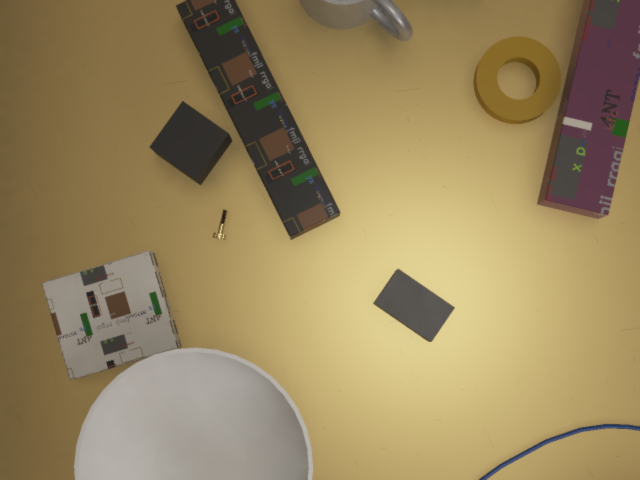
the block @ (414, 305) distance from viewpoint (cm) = 100.0
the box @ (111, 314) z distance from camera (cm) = 100.4
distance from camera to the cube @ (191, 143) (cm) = 99.9
